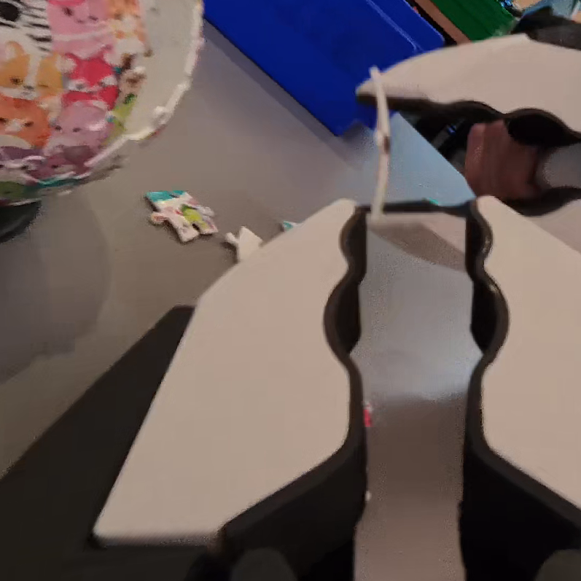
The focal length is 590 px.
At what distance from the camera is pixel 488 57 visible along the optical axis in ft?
0.533

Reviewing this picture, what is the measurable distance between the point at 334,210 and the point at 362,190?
340mm

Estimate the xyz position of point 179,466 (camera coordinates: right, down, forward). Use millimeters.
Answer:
(-11, 20, 75)

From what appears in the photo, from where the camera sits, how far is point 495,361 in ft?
0.261

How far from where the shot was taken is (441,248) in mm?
171

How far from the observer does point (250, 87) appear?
1.493ft

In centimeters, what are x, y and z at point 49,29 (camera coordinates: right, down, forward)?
(-5.3, -6.1, 14.8)

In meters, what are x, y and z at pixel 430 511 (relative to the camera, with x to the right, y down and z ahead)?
(0.063, 0.095, 0.254)

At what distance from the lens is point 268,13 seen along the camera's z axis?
466 millimetres

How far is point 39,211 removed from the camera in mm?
247

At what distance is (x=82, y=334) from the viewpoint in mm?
219

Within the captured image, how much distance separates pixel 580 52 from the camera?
0.167 metres

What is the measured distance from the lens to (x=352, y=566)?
0.212 m
